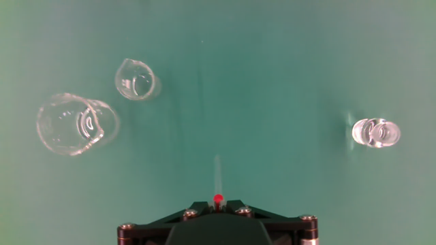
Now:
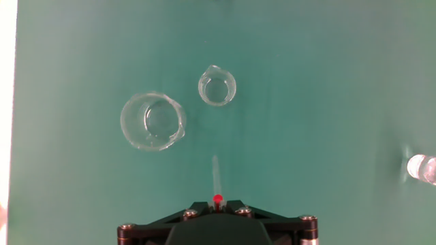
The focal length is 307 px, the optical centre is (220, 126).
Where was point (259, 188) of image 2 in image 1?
[203, 178]
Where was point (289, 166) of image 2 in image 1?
[230, 150]
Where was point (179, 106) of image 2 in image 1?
[104, 106]
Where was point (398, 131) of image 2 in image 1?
[336, 97]
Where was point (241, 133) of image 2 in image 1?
[175, 124]
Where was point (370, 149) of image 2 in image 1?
[309, 120]
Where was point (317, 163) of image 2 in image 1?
[258, 143]
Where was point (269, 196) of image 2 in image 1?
[214, 184]
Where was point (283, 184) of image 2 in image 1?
[226, 169]
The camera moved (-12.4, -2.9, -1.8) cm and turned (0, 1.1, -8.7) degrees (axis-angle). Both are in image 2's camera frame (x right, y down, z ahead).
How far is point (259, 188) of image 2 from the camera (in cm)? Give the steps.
Same point in image 1: (203, 178)
Lens distortion: small
Corrected for the turn = (203, 178) rotated by (0, -1.1, 8.7) degrees = (189, 174)
Shift in x = 189 − 259 = -70 px
Pixels from centre = 189 − 220 = -31 px
Depth = (focal length × move right − pixels from centre × move ahead) ÷ shift = (307 × (-12.4) − (-31) × (-1.8)) ÷ (-70) = (-3806.8 − 55.8) ÷ (-70) = -3862.6 ÷ (-70) = 55.2 cm
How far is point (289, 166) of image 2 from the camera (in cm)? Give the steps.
Same point in image 1: (230, 150)
Lens distortion: small
Corrected for the turn = (230, 150) rotated by (0, -1.1, 8.7) degrees = (220, 151)
Shift in x = 220 − 289 = -69 px
Pixels from centre = 220 − 220 = 0 px
Depth = (focal length × move right − pixels from centre × move ahead) ÷ shift = (307 × (-12.4) − 0 × (-1.8)) ÷ (-69) = (-3806.8 − 0) ÷ (-69) = -3806.8 ÷ (-69) = 55.2 cm
